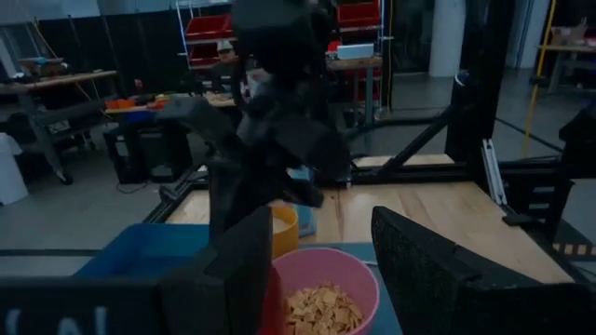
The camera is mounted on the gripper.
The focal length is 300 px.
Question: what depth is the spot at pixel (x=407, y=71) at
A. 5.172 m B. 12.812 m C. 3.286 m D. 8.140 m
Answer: A

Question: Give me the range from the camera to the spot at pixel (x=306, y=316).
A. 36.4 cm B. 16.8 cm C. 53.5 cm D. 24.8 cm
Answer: A

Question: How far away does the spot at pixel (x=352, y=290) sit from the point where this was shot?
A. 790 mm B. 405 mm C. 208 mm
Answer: B

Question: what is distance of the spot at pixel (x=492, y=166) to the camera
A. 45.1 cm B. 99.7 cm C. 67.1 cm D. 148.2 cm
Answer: C

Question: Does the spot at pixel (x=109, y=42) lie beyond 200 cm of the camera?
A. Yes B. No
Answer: A

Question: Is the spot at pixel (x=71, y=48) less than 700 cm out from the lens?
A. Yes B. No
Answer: A

